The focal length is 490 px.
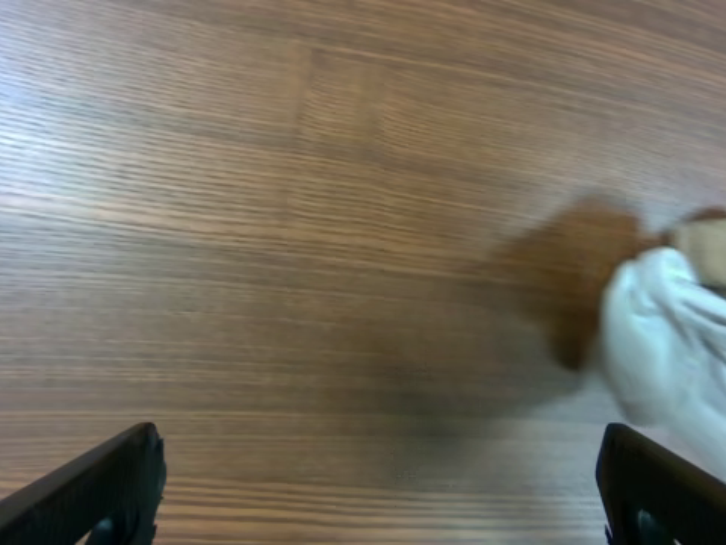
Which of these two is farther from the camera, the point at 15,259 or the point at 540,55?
the point at 540,55

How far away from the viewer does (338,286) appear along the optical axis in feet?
0.83

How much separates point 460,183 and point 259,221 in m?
0.11

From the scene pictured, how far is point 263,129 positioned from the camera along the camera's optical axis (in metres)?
0.24

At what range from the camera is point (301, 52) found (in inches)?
9.35

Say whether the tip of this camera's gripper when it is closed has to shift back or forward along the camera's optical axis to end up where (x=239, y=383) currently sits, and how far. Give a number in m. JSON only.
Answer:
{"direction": "forward", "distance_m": 0.154}

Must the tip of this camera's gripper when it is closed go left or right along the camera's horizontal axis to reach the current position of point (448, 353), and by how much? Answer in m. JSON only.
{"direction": "right", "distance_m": 0.044}

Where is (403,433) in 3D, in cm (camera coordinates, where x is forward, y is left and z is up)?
(27.0, -2.2, -8.9)

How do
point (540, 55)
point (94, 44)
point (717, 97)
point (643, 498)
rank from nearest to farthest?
point (643, 498) < point (94, 44) < point (540, 55) < point (717, 97)

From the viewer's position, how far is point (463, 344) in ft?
0.89

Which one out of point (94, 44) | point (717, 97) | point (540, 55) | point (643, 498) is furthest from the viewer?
point (717, 97)

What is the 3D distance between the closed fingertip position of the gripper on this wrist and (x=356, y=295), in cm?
16.2

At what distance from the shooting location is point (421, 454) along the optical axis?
273 millimetres

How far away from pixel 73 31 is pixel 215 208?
0.10 meters

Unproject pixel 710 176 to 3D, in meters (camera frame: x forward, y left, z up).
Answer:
(0.290, -0.213, 0.059)

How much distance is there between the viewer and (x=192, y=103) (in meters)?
0.23

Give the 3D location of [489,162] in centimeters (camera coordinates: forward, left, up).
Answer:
(26.2, -6.8, 5.9)

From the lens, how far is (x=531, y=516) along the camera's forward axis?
29.2 cm

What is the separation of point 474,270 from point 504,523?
0.15 m

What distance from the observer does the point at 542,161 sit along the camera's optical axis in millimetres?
267

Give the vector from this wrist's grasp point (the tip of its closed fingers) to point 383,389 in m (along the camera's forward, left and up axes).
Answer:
(0.169, -0.008, -0.029)

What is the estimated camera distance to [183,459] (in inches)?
9.79

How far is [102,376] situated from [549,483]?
0.26m

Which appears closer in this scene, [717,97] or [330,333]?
[330,333]

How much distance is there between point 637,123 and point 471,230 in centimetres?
12.0

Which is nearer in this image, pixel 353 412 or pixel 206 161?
pixel 206 161

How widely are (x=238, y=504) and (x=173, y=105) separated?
0.20 metres
